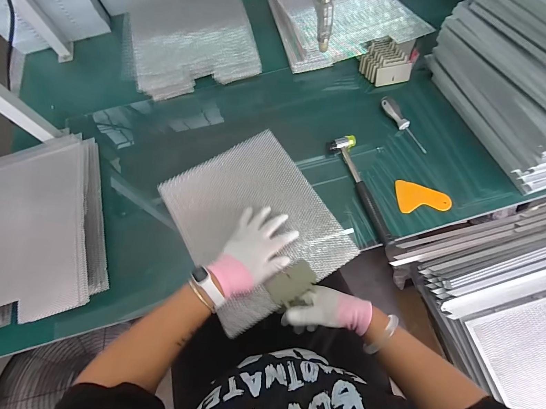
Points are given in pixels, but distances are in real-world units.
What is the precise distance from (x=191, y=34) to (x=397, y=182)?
58.7 centimetres

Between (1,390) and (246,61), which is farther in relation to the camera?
(1,390)

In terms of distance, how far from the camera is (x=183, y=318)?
0.360m

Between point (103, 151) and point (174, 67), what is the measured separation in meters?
0.581

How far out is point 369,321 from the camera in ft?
1.288

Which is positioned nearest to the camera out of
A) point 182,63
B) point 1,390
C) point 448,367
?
point 448,367

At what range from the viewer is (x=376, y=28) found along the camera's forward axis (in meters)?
0.601

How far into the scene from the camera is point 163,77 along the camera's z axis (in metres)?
0.556

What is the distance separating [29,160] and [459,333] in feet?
3.341

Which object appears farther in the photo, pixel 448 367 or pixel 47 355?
pixel 47 355

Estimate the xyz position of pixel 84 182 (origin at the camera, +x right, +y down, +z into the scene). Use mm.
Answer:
(-381, -44, 503)

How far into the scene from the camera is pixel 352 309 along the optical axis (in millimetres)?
402

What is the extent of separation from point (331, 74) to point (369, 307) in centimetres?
58.1

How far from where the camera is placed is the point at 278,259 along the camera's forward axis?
17.50 inches

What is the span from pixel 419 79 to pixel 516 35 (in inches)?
9.89

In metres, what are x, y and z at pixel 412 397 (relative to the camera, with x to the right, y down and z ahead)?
(0.193, 0.267, 0.344)

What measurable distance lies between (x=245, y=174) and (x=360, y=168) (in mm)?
630

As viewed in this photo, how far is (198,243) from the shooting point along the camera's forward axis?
18.88 inches

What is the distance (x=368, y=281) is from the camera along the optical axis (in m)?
1.097

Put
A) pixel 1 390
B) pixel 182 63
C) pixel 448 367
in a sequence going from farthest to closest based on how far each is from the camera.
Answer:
pixel 1 390 > pixel 182 63 > pixel 448 367

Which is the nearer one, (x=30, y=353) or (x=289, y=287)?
(x=289, y=287)

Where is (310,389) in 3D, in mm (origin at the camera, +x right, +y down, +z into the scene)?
(42, 207, 277)

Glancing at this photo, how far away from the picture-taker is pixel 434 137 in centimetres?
66.5
